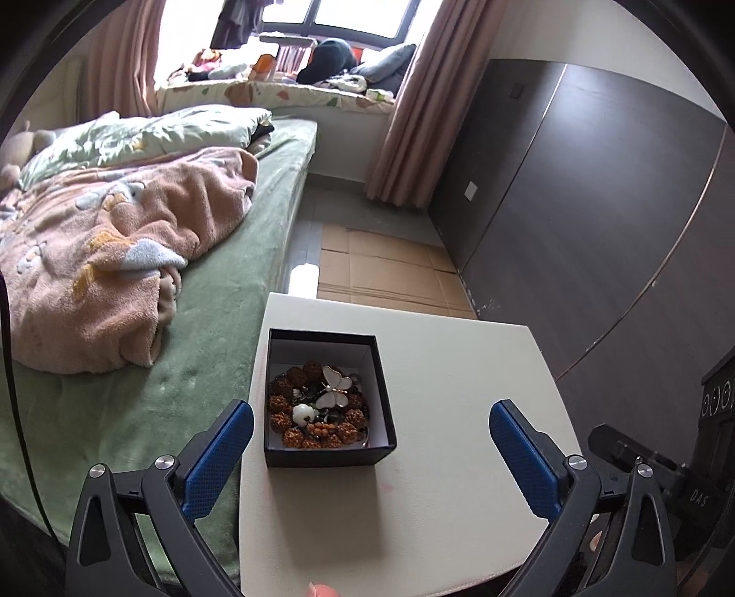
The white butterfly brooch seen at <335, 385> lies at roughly 0.257 m from the camera.
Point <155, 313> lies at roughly 0.240 m from the camera.
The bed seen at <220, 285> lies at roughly 0.341 m from the camera.
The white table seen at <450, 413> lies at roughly 0.311 m from the camera.
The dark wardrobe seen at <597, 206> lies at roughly 0.587 m from the camera.
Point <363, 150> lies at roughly 1.496 m from the camera.
